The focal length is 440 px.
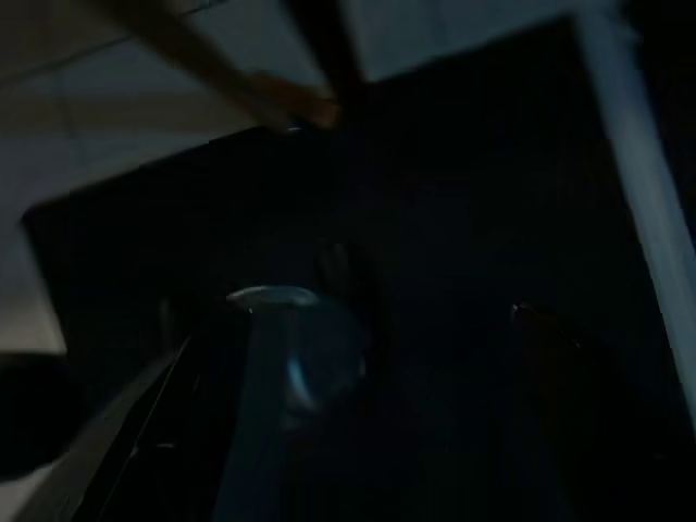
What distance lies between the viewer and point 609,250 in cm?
58.7

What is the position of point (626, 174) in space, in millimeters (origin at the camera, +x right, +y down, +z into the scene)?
(374, -107, 582)

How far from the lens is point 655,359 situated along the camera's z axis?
0.576 m

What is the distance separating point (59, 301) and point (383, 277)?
20.73 inches

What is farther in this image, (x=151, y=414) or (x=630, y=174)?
(x=630, y=174)

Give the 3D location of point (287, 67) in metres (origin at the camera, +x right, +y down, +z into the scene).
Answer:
(-0.087, -0.274, 0.644)

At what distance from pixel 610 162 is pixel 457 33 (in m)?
0.275

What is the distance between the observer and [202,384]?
3.04 inches

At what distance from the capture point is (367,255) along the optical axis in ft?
2.060

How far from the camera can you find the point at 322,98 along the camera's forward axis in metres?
0.633

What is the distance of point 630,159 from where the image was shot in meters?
0.582

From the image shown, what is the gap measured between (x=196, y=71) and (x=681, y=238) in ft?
2.059

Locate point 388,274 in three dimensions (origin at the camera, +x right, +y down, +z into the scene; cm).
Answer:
(5.9, 2.8, 62.3)

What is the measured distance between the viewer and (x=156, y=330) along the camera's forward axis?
26.86 inches

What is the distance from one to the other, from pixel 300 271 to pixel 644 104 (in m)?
0.518

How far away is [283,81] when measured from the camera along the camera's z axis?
0.644 m

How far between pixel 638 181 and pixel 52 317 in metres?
0.898

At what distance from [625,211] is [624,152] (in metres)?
0.078

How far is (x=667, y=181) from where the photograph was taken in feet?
1.887

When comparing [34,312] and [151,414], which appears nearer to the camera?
[151,414]
